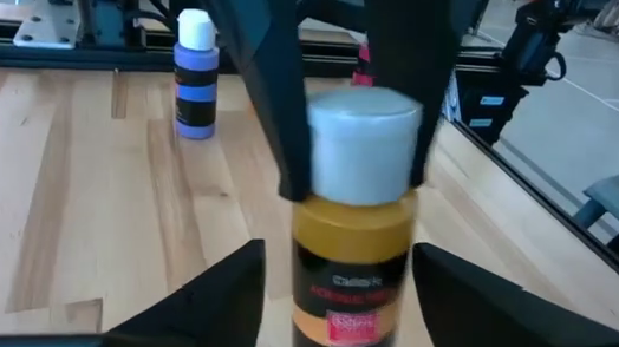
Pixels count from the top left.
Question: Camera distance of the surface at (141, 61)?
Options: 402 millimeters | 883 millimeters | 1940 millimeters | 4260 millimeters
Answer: 402 millimeters

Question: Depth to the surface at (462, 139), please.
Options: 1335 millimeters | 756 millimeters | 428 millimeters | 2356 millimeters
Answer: 428 millimeters

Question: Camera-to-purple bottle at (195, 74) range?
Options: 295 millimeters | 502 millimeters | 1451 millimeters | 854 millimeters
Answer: 295 millimeters

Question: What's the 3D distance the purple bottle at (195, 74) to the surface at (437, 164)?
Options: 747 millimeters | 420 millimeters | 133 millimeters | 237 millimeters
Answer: 237 millimeters

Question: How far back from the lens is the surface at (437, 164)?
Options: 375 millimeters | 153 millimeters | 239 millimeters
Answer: 375 millimeters

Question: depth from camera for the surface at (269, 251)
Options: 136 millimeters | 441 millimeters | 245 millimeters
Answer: 245 millimeters

